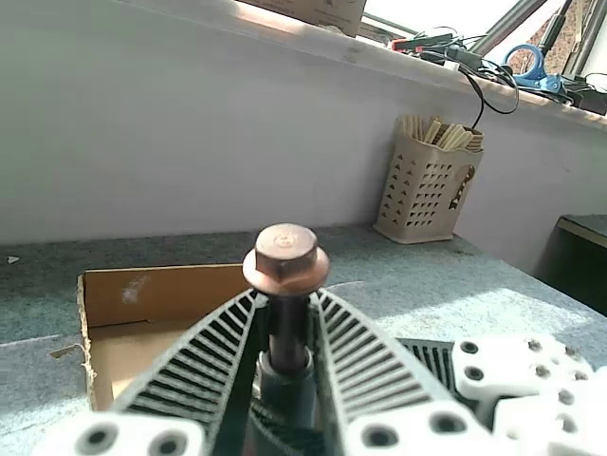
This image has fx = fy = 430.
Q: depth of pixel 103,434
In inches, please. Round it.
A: about 3 in
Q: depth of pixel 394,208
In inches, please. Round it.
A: about 26 in
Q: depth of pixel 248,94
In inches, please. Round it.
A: about 20 in
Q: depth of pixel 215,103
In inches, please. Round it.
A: about 19 in
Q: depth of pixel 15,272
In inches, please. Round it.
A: about 15 in
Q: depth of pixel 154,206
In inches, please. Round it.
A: about 19 in
